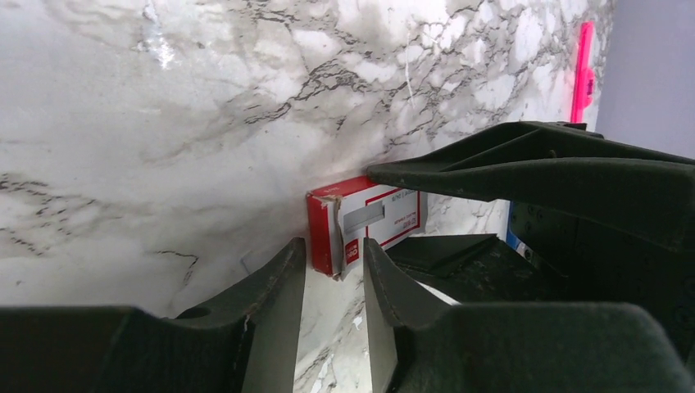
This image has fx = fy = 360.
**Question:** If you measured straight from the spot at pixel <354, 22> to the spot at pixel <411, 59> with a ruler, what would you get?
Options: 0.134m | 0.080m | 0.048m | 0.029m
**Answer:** 0.048m

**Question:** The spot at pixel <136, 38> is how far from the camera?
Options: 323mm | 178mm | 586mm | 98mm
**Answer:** 98mm

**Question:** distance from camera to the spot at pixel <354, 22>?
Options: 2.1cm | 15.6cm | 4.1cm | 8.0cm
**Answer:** 15.6cm

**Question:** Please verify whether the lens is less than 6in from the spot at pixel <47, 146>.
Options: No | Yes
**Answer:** Yes

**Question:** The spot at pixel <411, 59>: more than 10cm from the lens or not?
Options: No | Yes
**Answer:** Yes

